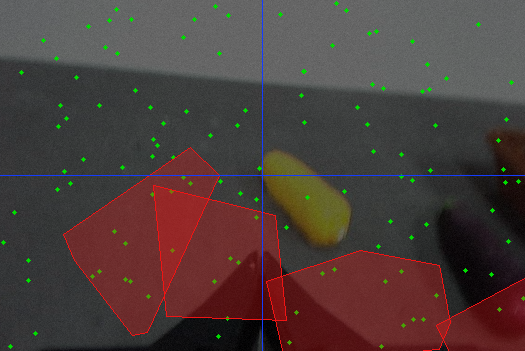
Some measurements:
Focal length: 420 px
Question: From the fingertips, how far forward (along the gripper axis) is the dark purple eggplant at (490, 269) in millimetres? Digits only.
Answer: 168

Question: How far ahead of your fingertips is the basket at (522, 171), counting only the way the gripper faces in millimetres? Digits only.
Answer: 301

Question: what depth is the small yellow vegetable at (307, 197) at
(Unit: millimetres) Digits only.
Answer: 375

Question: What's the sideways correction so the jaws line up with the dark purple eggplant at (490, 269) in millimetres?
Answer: right by 179

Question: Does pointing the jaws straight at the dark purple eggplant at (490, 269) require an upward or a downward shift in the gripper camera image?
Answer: down

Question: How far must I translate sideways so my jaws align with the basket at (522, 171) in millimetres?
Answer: right by 274

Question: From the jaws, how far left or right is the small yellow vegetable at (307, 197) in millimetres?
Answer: right by 43

